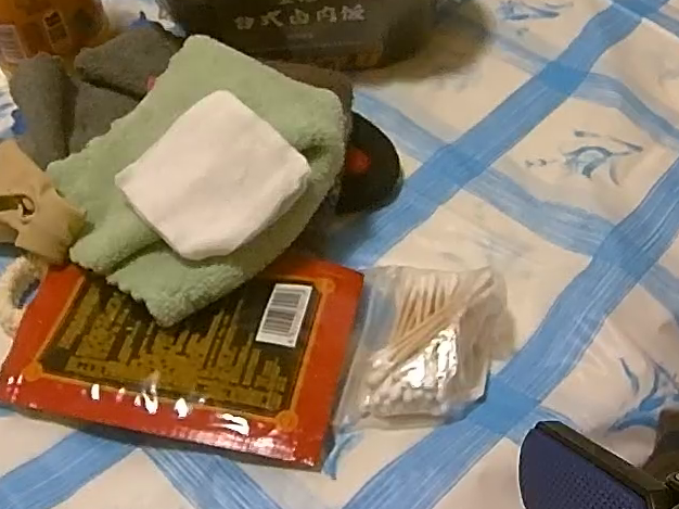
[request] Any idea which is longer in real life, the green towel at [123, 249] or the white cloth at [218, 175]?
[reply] green towel
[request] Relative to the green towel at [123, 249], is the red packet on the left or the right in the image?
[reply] right
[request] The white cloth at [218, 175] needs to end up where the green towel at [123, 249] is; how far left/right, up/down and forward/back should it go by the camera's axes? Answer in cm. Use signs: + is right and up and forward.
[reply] [-4.8, -3.5, 1.5]
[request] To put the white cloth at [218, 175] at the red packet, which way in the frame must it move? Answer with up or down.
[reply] down
